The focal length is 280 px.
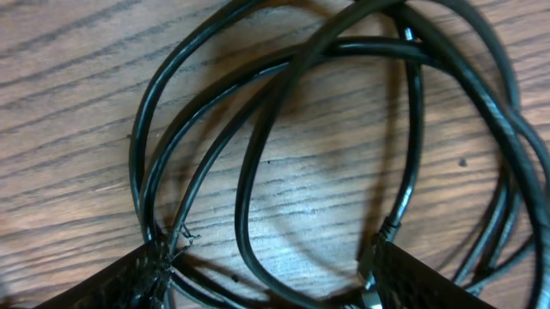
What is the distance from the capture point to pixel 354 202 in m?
0.124

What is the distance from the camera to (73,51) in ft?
0.302

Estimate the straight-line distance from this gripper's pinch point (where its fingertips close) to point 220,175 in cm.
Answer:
3.8

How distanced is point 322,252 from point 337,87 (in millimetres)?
77

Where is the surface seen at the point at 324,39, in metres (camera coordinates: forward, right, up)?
(0.086, 0.015, 0.036)

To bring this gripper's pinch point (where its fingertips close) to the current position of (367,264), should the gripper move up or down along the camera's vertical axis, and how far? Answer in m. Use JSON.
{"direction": "down", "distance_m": 0.018}

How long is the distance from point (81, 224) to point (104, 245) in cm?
1.3

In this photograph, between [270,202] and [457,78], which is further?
[270,202]

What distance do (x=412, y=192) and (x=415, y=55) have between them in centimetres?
6.2

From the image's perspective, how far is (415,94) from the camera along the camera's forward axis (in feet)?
0.332

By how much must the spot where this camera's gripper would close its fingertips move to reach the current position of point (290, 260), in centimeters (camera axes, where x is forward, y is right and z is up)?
(3.7, 0.8, -1.7)

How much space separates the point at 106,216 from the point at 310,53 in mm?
104

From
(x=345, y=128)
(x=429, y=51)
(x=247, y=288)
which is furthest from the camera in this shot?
(x=247, y=288)

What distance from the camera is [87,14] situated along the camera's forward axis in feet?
0.290

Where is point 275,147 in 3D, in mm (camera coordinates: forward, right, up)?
(111, 0, 3)

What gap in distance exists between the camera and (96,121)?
101 millimetres

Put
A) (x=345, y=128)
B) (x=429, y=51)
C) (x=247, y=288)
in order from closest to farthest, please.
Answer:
(x=429, y=51) < (x=345, y=128) < (x=247, y=288)

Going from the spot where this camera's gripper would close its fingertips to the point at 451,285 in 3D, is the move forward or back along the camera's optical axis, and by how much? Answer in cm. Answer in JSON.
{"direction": "back", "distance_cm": 3.2}

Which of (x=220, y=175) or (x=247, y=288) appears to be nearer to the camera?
(x=220, y=175)

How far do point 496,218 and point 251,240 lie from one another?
116 mm

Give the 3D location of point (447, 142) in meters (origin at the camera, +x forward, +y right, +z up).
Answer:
(0.117, 0.072, 0.005)

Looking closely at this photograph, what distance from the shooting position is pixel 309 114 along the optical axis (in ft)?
0.351

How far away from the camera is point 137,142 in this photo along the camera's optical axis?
103 millimetres

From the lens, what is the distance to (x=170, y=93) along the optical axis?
0.100 metres

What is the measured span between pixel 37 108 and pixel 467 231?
190mm

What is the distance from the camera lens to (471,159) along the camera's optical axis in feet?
0.396

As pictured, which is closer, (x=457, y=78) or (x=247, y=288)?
(x=457, y=78)
